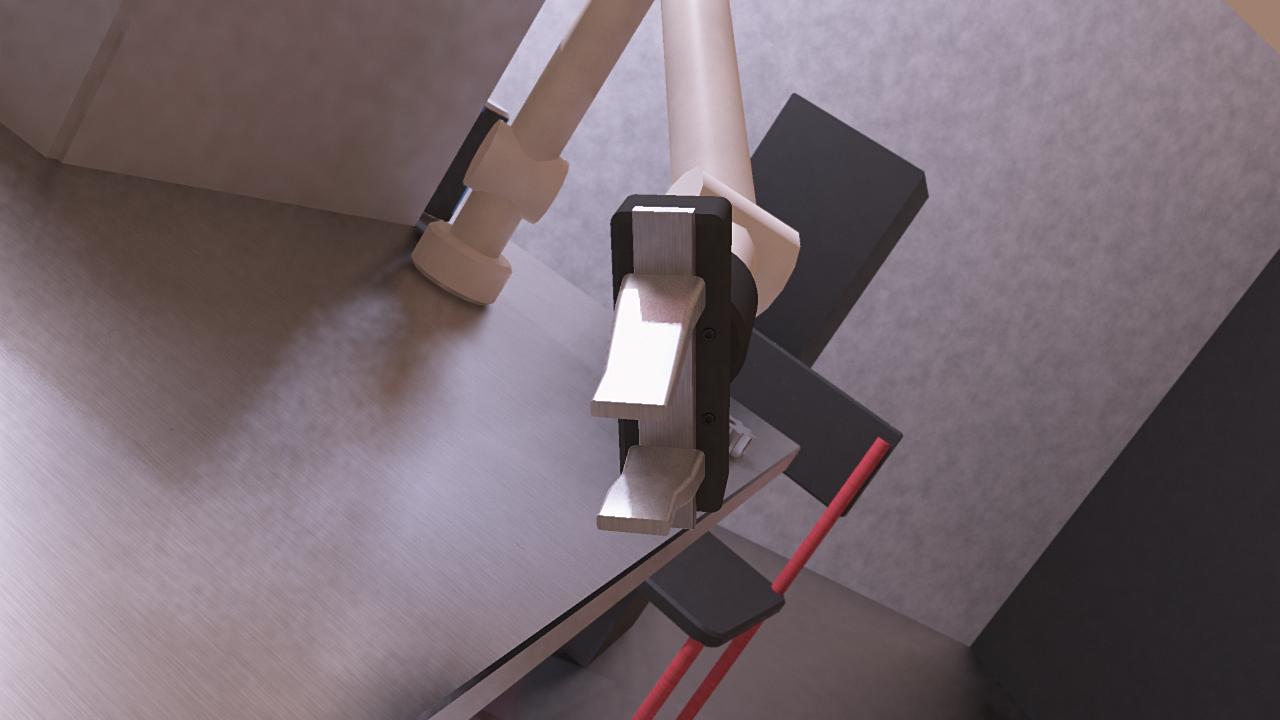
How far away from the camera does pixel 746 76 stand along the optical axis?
10.277ft

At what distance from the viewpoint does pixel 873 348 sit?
3592 mm

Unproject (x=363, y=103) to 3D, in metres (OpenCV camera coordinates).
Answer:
(-0.195, -0.181, 0.701)

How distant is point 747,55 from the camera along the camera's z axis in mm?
3110

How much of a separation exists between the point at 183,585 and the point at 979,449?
3877 mm

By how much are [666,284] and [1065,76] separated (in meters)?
3.498

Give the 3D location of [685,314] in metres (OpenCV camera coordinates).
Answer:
(0.015, -0.015, 0.321)

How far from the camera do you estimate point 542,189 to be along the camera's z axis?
72.8cm

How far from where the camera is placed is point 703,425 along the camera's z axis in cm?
36.9

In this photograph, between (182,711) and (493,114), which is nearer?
(182,711)

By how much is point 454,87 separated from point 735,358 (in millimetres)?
492

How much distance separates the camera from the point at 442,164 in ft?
2.773

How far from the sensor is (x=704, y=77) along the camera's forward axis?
544 millimetres

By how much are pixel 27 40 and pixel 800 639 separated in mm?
2958

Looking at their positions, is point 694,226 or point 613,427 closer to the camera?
point 694,226

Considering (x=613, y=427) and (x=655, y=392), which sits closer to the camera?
(x=655, y=392)

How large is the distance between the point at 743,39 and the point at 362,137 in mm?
2562

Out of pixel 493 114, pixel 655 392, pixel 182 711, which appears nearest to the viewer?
pixel 182 711

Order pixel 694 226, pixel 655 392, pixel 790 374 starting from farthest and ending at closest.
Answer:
pixel 790 374, pixel 694 226, pixel 655 392

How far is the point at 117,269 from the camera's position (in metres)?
0.438

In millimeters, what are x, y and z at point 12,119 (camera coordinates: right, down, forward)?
(-324, -124, 513)

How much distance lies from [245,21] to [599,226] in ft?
8.690

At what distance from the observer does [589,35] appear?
702 mm
